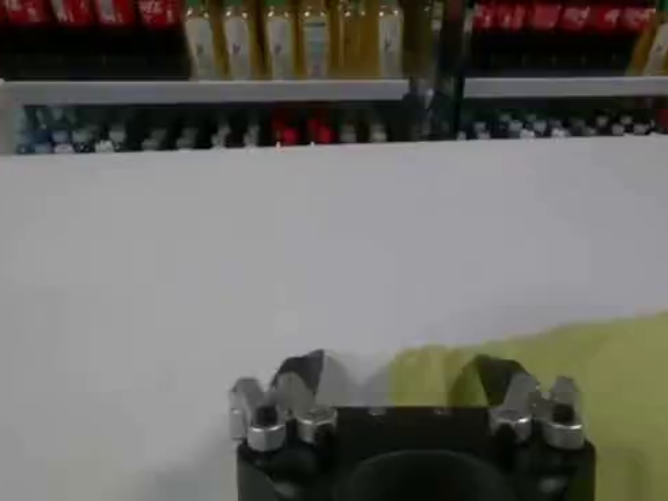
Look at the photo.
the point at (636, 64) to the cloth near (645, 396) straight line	107 centimeters
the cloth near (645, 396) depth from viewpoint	21 centimeters
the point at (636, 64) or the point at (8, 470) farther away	the point at (636, 64)
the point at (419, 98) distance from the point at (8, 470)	86 centimeters
